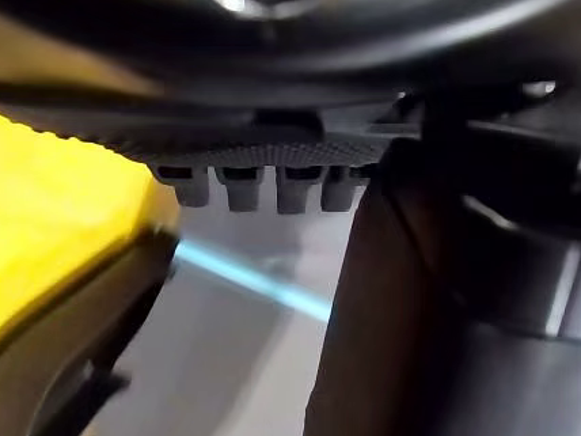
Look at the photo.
Give the depth of the spot at pixel [147, 110] relative to the camera. About 55 mm.
distance camera the spot at pixel [220, 59] 48 mm.
Of the spot at pixel [321, 144] and the spot at pixel [547, 421], is the latter farther from the camera? no
